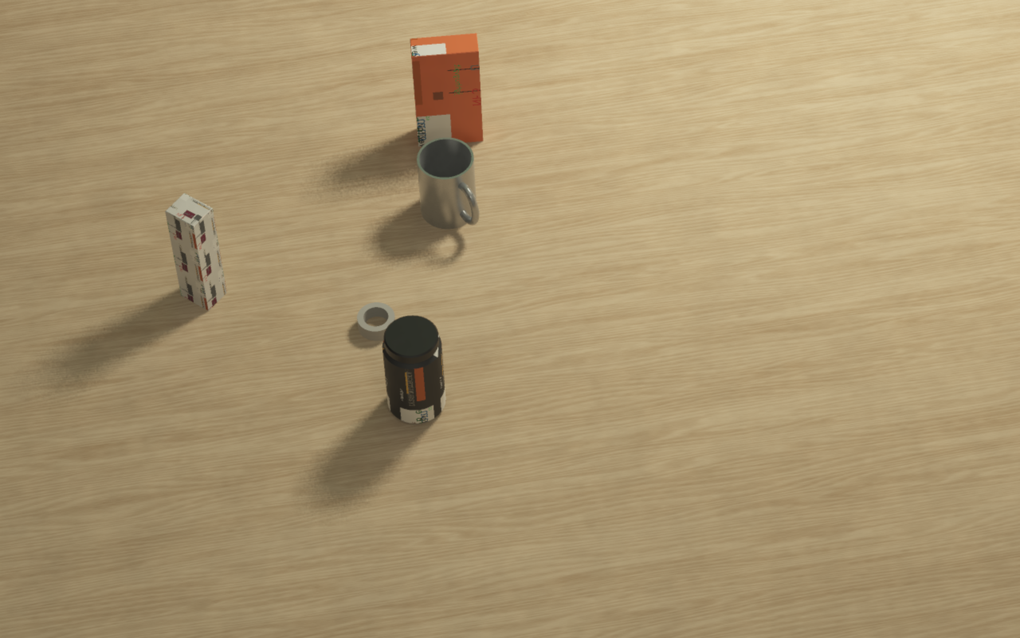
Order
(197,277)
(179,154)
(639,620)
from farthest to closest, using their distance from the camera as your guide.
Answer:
(179,154) > (197,277) > (639,620)

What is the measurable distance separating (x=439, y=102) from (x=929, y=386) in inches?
29.68

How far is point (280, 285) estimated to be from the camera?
11.351ft

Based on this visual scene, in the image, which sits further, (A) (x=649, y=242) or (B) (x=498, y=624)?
(A) (x=649, y=242)

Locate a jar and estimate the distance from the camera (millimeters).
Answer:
[413, 369], 3221 millimeters

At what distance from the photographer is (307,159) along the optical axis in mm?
3600

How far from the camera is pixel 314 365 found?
11.067ft

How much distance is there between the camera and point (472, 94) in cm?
354.1

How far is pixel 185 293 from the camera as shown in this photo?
3440 mm

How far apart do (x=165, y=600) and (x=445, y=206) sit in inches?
26.11

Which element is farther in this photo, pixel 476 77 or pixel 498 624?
pixel 476 77

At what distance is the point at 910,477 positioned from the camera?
3.238 meters

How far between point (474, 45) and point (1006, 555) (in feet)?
3.144

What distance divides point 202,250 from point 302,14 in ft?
1.827

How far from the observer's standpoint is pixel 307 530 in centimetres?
321.2

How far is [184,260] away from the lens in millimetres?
3381

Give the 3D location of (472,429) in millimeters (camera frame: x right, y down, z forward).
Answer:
(-47, 137, 3302)

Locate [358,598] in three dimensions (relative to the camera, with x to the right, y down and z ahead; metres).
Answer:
(-0.179, 0.330, 3.148)
